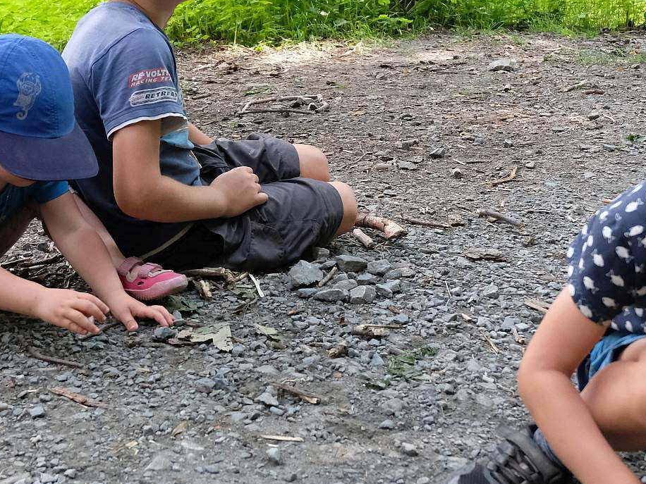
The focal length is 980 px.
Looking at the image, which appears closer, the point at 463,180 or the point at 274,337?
the point at 274,337

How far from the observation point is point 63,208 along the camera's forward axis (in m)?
2.82

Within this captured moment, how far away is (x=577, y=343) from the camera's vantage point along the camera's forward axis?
170 cm

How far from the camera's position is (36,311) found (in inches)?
102

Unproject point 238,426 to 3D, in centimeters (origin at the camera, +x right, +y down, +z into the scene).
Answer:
(-20, 43, 233)

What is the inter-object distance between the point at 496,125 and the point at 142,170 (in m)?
2.60

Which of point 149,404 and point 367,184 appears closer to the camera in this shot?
point 149,404

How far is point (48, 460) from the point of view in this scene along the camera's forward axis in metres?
2.18

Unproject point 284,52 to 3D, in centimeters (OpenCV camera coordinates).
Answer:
(-26, -128, 653)

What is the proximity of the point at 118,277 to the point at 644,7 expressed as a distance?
6008 millimetres

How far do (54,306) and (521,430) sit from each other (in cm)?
128

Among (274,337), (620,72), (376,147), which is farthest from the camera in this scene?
(620,72)

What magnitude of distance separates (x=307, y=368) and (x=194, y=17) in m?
4.71

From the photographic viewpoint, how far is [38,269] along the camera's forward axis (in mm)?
3136

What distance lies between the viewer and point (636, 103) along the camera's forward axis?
514 centimetres

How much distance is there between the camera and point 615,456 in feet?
5.39

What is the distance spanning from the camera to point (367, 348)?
2.72m

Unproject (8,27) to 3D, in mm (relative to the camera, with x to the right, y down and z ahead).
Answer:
(-1931, -1323, 5973)

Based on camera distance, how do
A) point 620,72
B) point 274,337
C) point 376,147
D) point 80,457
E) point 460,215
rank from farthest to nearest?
point 620,72
point 376,147
point 460,215
point 274,337
point 80,457

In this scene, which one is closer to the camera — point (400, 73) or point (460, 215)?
point (460, 215)

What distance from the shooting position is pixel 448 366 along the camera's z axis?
2.62m

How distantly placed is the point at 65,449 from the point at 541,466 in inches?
41.2

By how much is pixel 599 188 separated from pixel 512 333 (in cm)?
141
